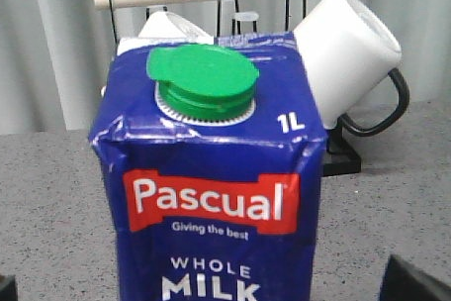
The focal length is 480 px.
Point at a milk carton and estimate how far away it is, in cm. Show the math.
Position in the image: (208, 134)
Edges: (117, 242), (315, 242)
Size in pixels = 315 - 117 = 198 px
Real size ≈ 6.4 cm
Depth = focal length × real size / size in pixels = 480 × 6.4 / 198 = 15.5 cm
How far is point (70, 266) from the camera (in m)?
0.395
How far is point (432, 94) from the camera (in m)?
0.644
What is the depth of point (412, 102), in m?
0.639
